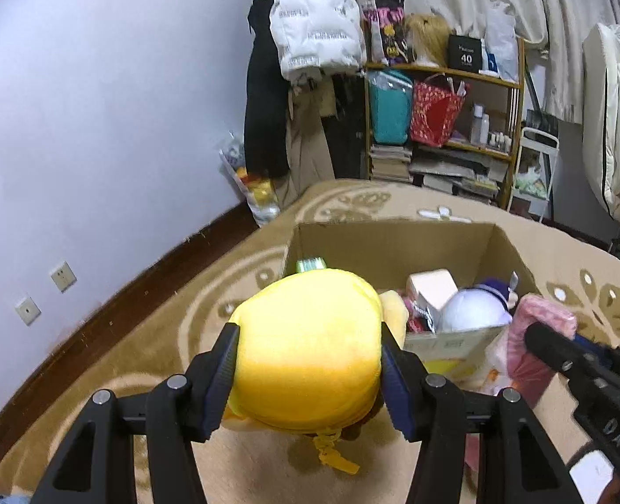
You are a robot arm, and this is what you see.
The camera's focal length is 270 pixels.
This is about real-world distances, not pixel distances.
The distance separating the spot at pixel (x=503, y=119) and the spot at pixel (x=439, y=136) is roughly 46 centimeters.
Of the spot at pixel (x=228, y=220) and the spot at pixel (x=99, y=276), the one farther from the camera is the spot at pixel (x=228, y=220).
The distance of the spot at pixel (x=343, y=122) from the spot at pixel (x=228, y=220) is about 76 centimeters.
